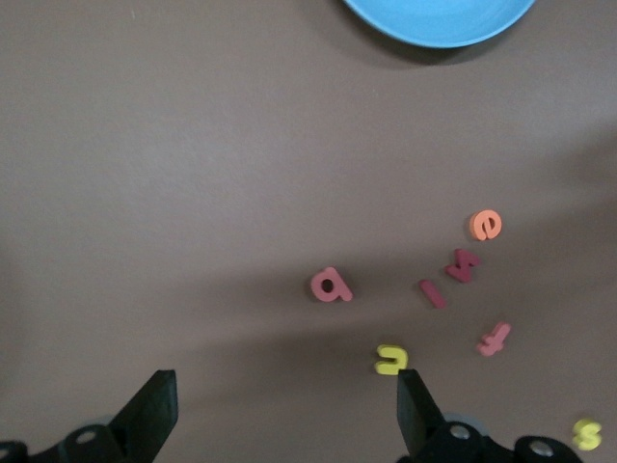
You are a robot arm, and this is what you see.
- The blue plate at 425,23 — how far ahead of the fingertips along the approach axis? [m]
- Around 0.149 meters forward.
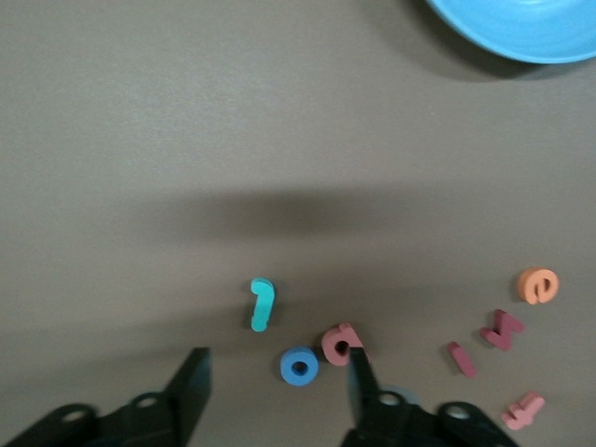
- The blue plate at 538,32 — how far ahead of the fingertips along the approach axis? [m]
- Around 0.061 meters forward.
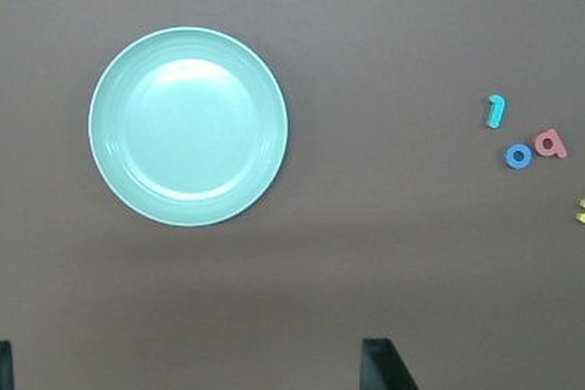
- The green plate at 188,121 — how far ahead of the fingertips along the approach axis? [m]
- Around 0.444 meters forward.
